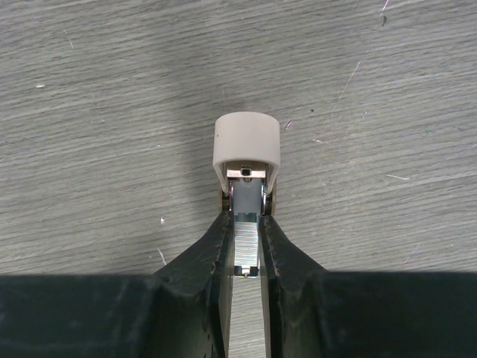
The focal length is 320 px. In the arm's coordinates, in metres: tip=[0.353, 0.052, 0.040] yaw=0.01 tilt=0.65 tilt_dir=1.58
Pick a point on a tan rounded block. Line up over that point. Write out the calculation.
Tan rounded block: pixel (245, 142)
Spot straight below the gripper: (246, 222)
Error right in the picture ≈ 0.000 m
Error up in the picture ≈ 0.041 m
Picture right, in the arm's axes = (cos(yaw), sin(yaw)) = (cos(0.01), sin(0.01)) = (1.000, 0.010)
Picture up, in the arm's axes = (-sin(yaw), cos(yaw)) = (-0.010, 1.000)
Move = error right * picture right + error up * picture up = 0.000 * (1.000, 0.010) + 0.041 * (-0.010, 1.000) = (0.000, 0.041) m
Target = tip + move = (0.353, 0.052) + (0.000, 0.041) = (0.353, 0.093) m
Distance to move = sqrt(0.000^2 + 0.041^2) = 0.041 m
Lined up before moving (within 0.02 m)? 0.041 >= 0.02, so no
